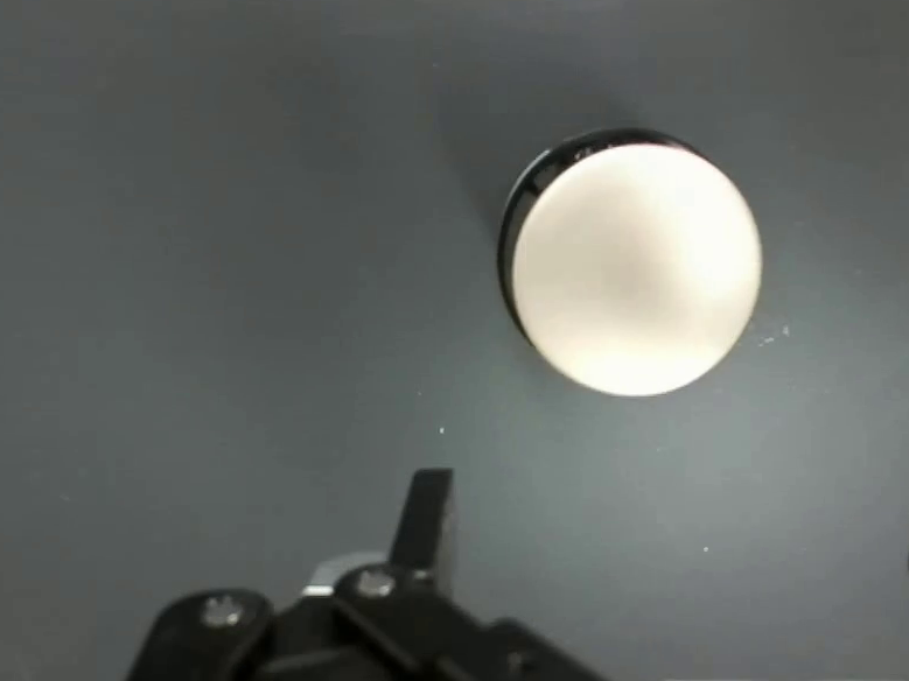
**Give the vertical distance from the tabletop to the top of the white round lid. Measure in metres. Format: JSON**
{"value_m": 0.120}

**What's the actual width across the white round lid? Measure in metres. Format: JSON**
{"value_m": 0.053}

